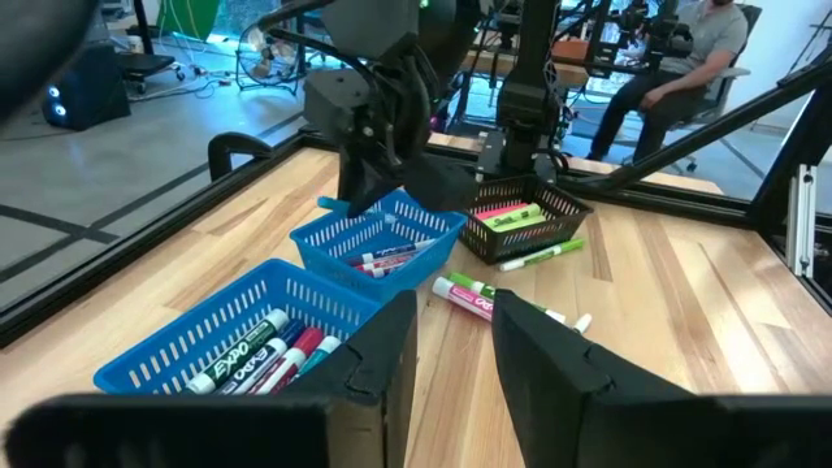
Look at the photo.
Can you tell me the distance from the gripper's fingers to the green marker at (573, 245)?
A) 23 cm B) 12 cm C) 45 cm D) 86 cm
C
Robot self-check: advance 26 cm in gripper direction; still short of the black slotted basket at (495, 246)?
A) No B) Yes
B
How much lateral travel brings the tool tip in line with the black slotted basket?
A) 7 cm left B) 7 cm right
B
